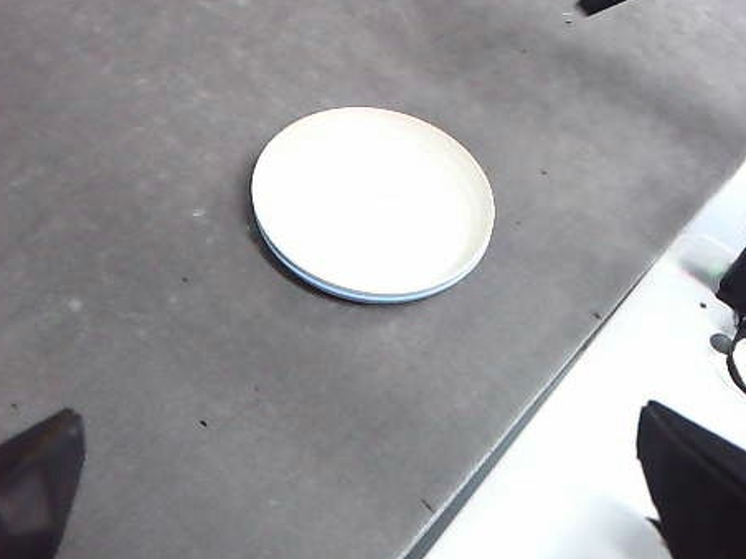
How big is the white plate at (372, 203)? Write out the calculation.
True size: about 20.2 cm
Edges: (253, 204), (492, 204)
Size in the image = 492 - 253 = 239 px
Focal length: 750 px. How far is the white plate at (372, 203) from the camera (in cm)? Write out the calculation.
Depth = focal length * true size / size in the image = 750 * 20.2 / 239 = 63.4 cm
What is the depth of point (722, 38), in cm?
88.8
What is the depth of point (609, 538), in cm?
49.0
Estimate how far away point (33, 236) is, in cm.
58.4
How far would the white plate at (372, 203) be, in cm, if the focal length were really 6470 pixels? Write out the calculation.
Depth = focal length * true size / size in the image = 6470 * 20.2 / 239 = 546.8 cm
